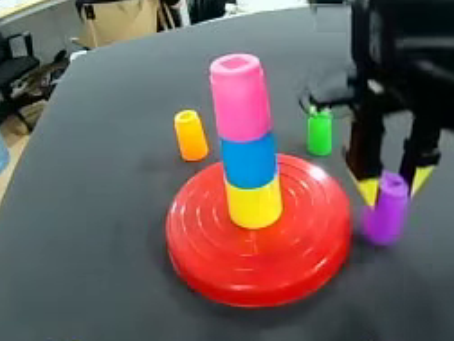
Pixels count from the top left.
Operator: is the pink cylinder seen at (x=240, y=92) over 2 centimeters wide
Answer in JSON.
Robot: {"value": true}
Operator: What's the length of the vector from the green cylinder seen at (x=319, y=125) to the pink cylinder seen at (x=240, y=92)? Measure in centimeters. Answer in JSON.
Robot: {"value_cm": 18.2}
